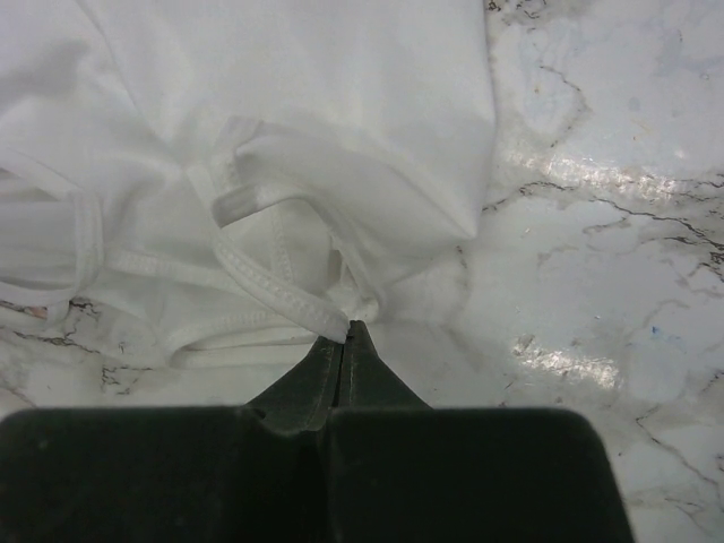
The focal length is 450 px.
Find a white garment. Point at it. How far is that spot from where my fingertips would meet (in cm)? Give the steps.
Where the fingertips would meet: at (346, 332), depth ≈ 14.9 cm
White garment: at (325, 125), depth ≈ 15.9 cm
Forward = object depth − fingertip depth = 15.9 − 14.9 = 1.0 cm
Right of the fingertips ≈ -0.8 cm
Down from the fingertips ≈ -7.3 cm
Total distance = √(forward² + right² + down²) = √(1.0² + (-0.8)² + (-7.3)²) = 7.4 cm
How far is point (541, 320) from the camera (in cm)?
16.8
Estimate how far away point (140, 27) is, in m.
0.161
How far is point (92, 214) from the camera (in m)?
0.170
